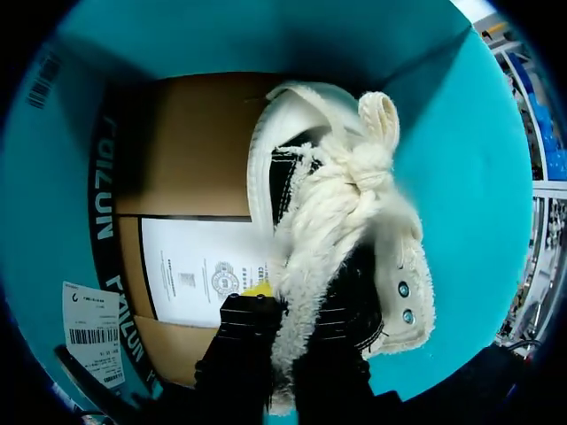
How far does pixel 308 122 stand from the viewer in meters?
0.10

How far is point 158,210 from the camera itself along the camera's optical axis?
0.14 meters

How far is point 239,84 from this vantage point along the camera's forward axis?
0.467 feet

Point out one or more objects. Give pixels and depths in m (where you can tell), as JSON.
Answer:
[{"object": "barcode label", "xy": [93, 335]}, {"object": "shoe", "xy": [350, 222], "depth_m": 0.075}]

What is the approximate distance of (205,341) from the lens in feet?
0.51

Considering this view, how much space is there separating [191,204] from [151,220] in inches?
1.78

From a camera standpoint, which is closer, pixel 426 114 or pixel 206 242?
pixel 426 114

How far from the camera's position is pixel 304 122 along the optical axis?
0.320 ft

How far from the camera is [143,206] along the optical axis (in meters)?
0.14

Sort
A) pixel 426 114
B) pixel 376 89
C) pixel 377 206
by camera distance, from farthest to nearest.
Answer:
pixel 376 89 > pixel 426 114 > pixel 377 206

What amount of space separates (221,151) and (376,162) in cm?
12.2

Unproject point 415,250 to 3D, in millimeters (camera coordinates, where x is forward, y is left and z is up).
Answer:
(70, -60, -18)

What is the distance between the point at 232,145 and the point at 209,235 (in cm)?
7.8

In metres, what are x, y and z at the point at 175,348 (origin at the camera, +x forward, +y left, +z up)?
(0.148, 0.129, -0.163)

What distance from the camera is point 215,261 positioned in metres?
0.15

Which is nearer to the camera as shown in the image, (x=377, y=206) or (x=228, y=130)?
(x=377, y=206)

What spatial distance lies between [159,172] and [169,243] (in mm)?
64

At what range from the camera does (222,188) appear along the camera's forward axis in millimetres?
149
